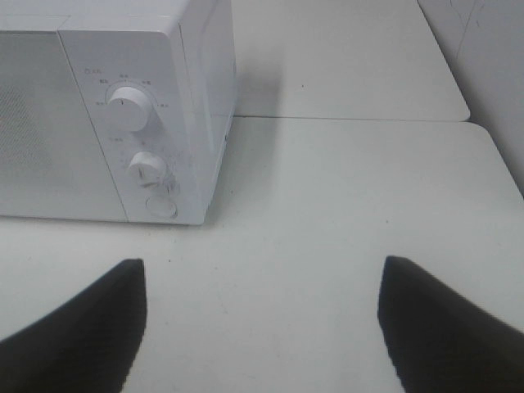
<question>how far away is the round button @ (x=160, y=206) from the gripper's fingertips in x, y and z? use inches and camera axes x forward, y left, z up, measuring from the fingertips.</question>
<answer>13.9, 4.6, 0.1</answer>
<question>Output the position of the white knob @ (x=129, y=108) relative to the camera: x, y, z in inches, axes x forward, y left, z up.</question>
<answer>14.2, 4.6, 2.5</answer>
